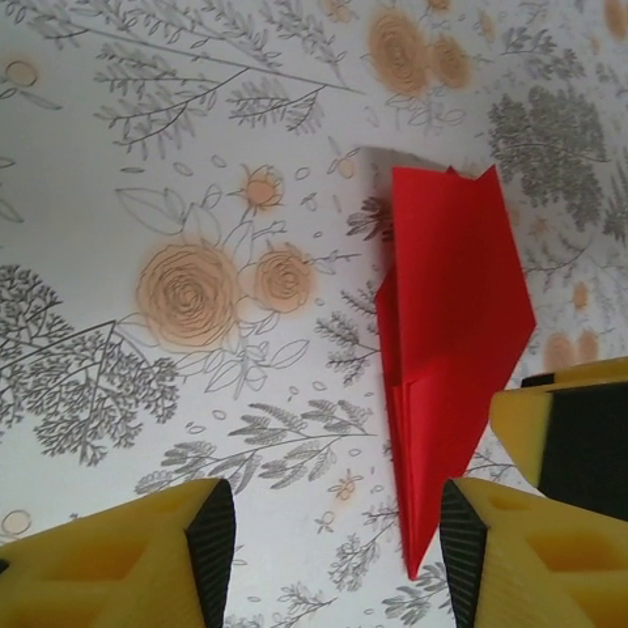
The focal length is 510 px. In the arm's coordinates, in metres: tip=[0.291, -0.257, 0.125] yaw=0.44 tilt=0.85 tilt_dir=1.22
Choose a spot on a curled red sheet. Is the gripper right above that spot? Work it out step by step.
Curled red sheet: pixel (455, 310)
Going straight down, the gripper lands at: (144, 440)
Offset right in the picture ≈ 0.144 m
Offset up in the picture ≈ 0.053 m
Picture right, in the arm's axes = (cos(yaw), sin(yaw)) = (cos(0.44), sin(0.44)) = (0.905, 0.426)
Picture up, in the arm's axes = (-sin(yaw), cos(yaw)) = (-0.426, 0.905)
Move = offset right × picture right + offset up × picture up = 0.144 × (0.905, 0.426) + 0.053 × (-0.426, 0.905) = (0.108, 0.109) m
Goal = tip + move = (0.291, -0.257) + (0.108, 0.109) = (0.399, -0.148) m
Length of the move = √(0.108² + 0.109²) = 0.153 m
Lined up (within 0.02 m)? 0.153 ≥ 0.02, so no
